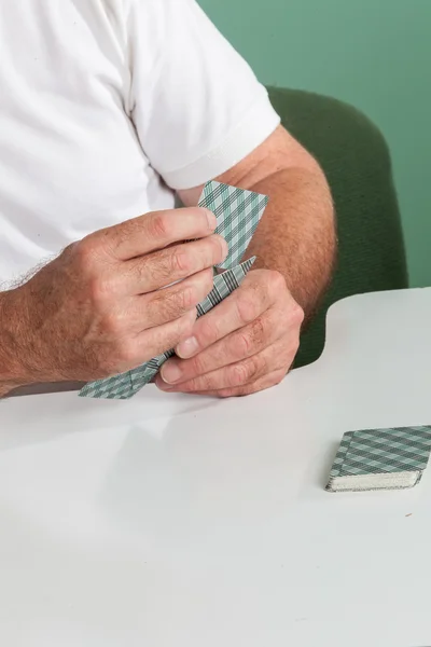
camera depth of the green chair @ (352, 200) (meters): 2.2
